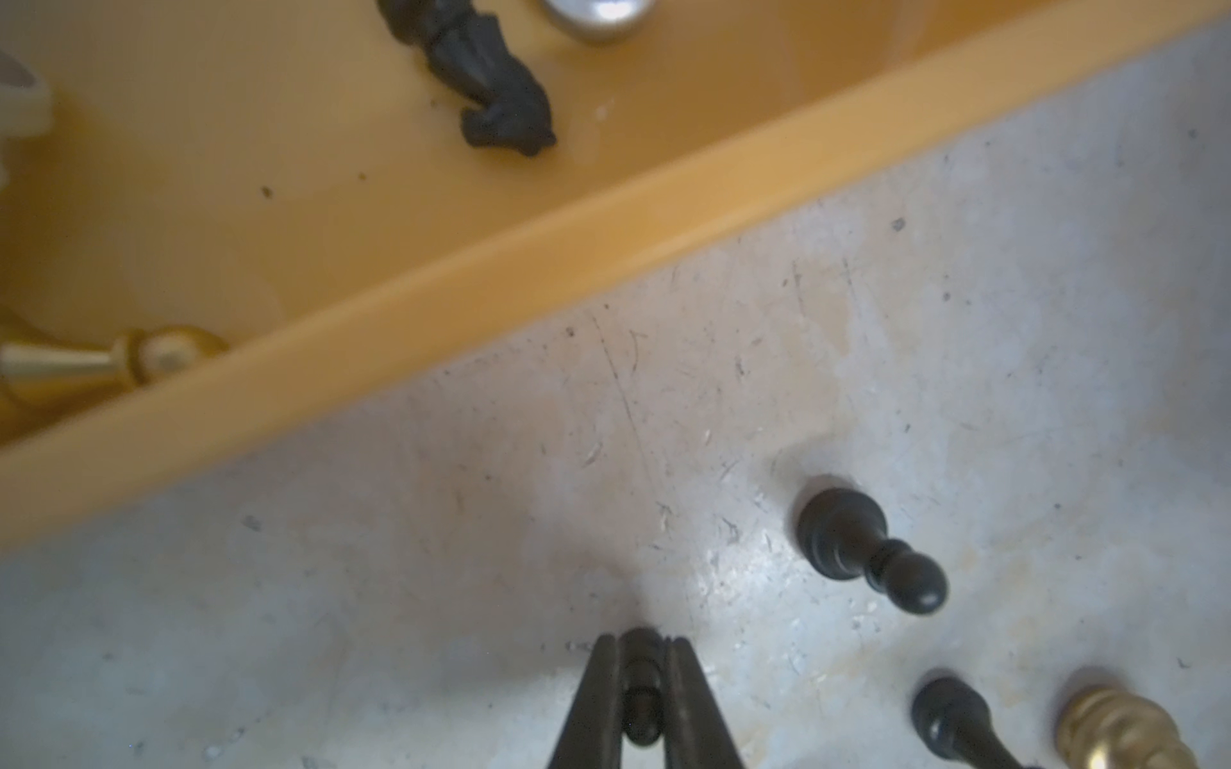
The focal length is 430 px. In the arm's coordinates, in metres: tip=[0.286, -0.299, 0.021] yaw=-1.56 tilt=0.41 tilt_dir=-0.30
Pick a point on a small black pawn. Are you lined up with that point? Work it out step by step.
Small black pawn: pixel (642, 674)
Spot straight below the gripper: (627, 646)
Gap right in the image: about 0.003 m
Gap up in the image: about -0.004 m
Image right, in the arm's axes = (cos(yaw), sin(yaw)) = (cos(-1.56), sin(-1.56)) = (0.011, -1.000)
Image up, in the arm's axes = (-sin(yaw), cos(yaw)) = (1.000, 0.011)
Move = gap right * image right + gap up * image up = 0.003 * (0.011, -1.000) + (-0.004) * (1.000, 0.011) = (-0.004, -0.003) m
Target = tip + move = (0.286, -0.299) + (-0.004, -0.003) = (0.282, -0.302) m
Length of the move = sqrt((-0.004)^2 + (-0.003)^2) = 0.005 m
Lined up (within 0.02 m)? 0.005 < 0.02, so yes
